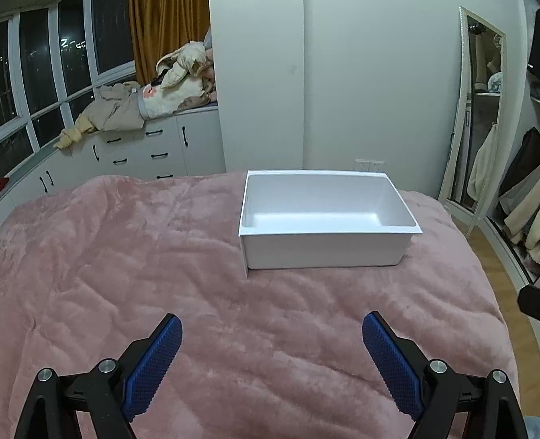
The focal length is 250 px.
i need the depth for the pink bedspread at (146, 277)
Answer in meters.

0.409

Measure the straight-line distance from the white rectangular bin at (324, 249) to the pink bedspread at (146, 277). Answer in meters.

0.321

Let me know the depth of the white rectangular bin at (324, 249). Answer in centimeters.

37.8

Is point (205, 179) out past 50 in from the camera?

no

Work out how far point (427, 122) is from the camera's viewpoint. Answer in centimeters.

106.4

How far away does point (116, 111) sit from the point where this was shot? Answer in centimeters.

128.6

